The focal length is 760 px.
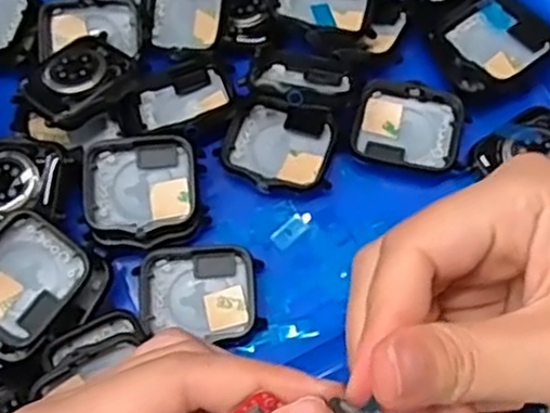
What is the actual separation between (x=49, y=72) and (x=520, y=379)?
0.213 m

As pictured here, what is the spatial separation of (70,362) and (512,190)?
0.500ft

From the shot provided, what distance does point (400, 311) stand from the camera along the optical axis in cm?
18.4

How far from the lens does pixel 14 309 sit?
0.886ft

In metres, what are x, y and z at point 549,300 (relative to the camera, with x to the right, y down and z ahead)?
(0.070, 0.024, 0.192)

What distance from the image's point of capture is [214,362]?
0.185 metres

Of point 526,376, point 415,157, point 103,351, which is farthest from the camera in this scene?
point 415,157

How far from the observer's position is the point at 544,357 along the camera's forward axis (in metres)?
0.178

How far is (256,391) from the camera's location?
7.34 inches

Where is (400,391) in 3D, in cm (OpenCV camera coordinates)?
(2.8, 4.1, 16.6)

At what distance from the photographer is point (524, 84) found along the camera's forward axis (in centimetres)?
30.2

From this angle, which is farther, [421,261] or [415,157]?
[415,157]

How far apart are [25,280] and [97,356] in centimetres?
4.1

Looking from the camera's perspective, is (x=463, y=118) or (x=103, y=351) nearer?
(x=103, y=351)

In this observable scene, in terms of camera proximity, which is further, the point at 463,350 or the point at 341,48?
the point at 341,48

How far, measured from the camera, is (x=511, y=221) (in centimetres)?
19.4

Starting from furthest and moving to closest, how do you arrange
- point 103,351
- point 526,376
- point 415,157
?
point 415,157
point 103,351
point 526,376

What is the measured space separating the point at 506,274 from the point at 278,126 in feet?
0.434

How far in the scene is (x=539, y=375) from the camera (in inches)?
6.98

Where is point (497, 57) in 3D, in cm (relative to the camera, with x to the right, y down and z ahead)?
(9.1, -6.0, 31.1)

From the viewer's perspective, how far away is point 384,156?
301 mm

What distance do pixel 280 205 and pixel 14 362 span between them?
113mm

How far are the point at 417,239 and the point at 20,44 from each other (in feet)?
0.681
